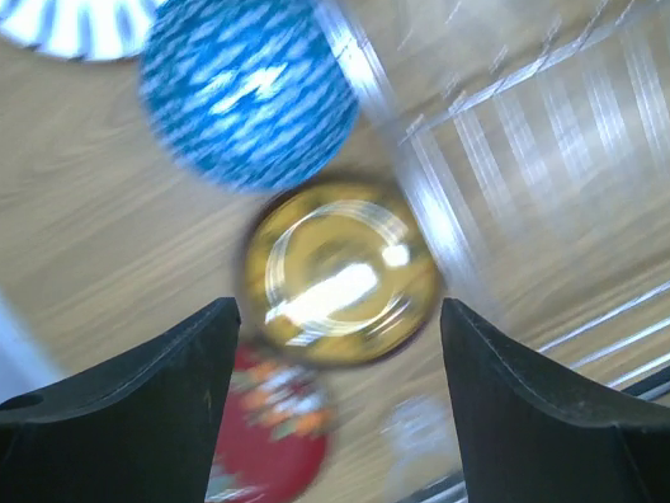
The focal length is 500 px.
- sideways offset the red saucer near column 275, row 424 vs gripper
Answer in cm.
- Left by 6.2 centimetres.
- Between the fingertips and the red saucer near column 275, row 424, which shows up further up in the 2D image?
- The fingertips.
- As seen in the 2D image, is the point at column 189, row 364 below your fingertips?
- Yes.
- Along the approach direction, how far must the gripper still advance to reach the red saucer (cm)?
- Approximately 6.6 centimetres.
